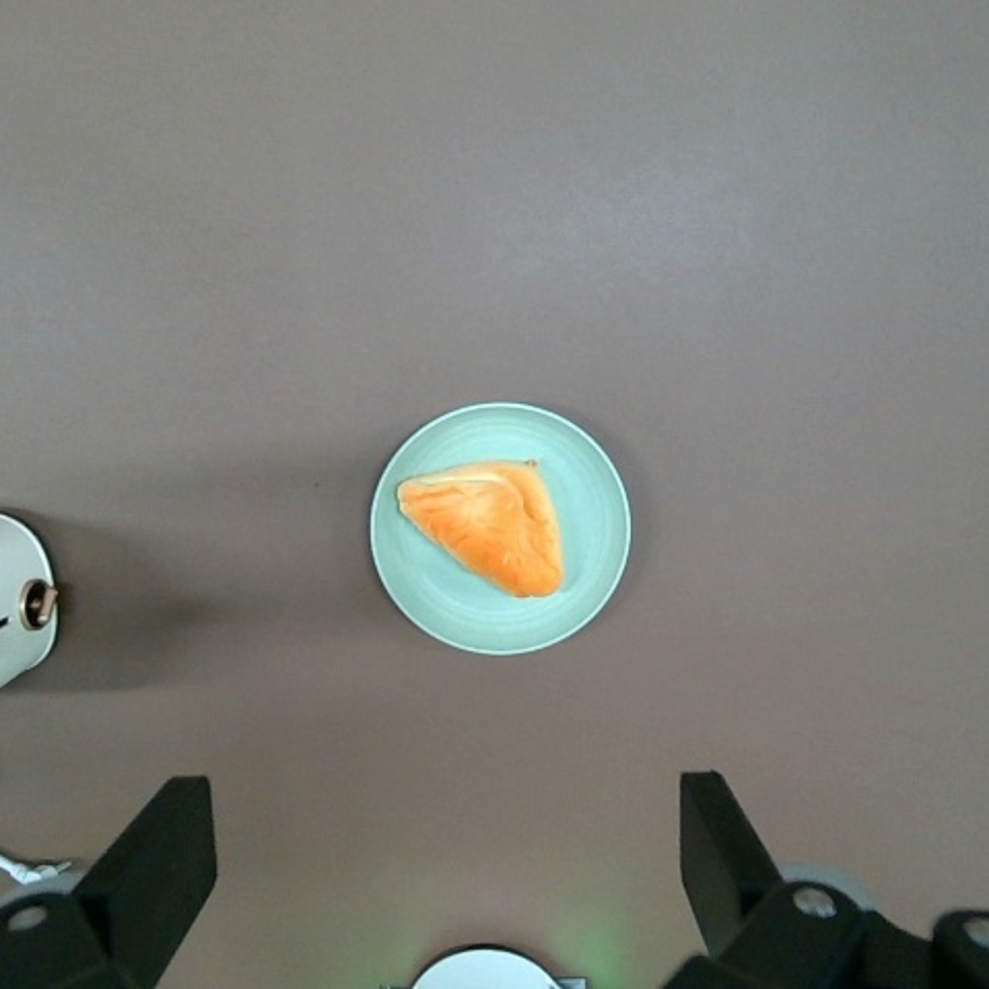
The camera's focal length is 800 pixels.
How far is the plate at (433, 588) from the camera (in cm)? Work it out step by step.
Physical size ≈ 20.0 cm
Edges: (371, 528), (629, 528)
Size in pixels = 629 - 371 = 258 px
Depth = focal length × physical size / size in pixels = 800 × 20.0 / 258 = 62.0 cm
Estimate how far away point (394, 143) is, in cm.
57.7
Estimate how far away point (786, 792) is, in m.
0.686
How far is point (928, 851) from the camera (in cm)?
70.0
